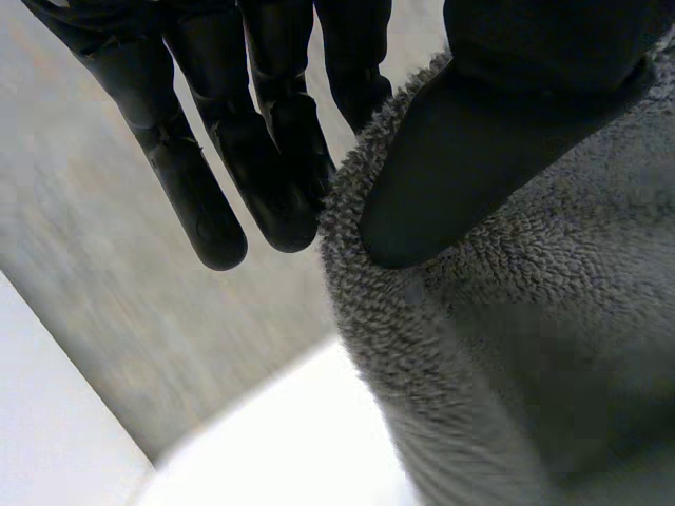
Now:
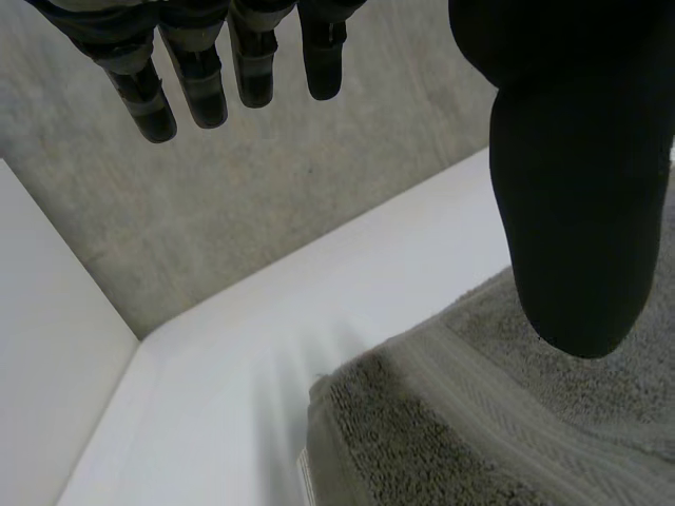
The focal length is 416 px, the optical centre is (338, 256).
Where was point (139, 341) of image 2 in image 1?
[151, 462]
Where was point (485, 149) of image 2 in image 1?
hidden
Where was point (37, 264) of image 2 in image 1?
[54, 401]
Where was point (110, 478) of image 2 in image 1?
out of view
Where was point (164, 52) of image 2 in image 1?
[164, 197]
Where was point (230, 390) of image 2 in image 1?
out of view
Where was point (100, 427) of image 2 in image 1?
out of view
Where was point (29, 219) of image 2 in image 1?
[49, 358]
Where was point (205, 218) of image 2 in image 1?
[208, 337]
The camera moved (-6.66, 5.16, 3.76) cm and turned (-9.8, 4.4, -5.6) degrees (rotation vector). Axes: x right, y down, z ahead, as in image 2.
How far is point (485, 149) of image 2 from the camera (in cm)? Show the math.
Match in image 1: hidden, so can't triangulate
Depth ~ 68.1 cm
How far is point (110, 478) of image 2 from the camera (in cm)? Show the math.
Match in image 1: out of view, so can't triangulate
Depth ~ 34.7 cm
